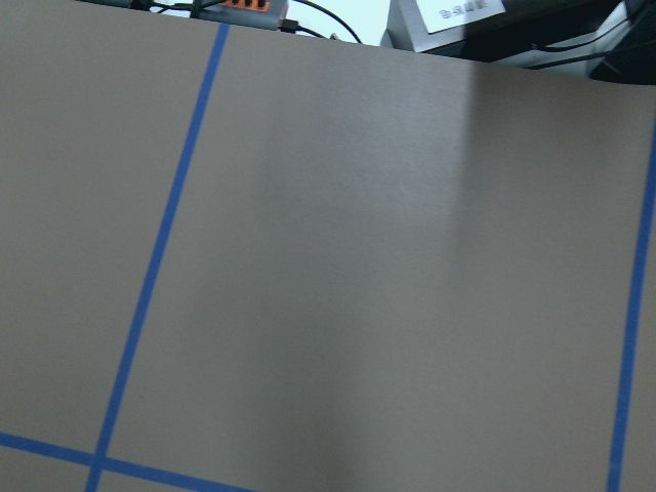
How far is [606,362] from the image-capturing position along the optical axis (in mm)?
379

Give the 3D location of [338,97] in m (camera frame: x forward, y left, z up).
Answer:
(0.428, -0.010, 0.133)

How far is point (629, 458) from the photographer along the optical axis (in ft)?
1.201

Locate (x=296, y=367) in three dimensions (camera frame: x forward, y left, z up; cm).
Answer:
(38.9, 2.6, -10.1)

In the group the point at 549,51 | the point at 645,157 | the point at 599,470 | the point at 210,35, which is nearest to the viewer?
the point at 599,470

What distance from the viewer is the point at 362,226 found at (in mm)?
407

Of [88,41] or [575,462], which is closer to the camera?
[575,462]

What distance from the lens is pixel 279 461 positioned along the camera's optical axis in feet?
1.236

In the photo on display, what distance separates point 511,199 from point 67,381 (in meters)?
0.406

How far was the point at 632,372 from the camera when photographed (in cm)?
37.7

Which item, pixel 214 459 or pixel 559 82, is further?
pixel 559 82

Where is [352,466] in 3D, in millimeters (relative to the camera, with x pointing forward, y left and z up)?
(374, -19, -176)

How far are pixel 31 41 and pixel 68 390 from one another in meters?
0.329

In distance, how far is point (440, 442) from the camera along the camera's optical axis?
0.374 m

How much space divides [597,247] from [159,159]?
38.6cm

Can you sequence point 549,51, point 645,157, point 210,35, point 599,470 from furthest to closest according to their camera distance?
1. point 549,51
2. point 210,35
3. point 645,157
4. point 599,470

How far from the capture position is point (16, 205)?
16.70 inches

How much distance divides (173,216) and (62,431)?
19.8 centimetres

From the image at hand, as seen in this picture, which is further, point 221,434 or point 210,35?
point 210,35

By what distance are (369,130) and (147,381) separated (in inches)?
11.28

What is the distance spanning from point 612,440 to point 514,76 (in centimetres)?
31.4

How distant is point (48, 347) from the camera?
40.0 cm

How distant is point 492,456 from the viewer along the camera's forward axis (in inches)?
14.60
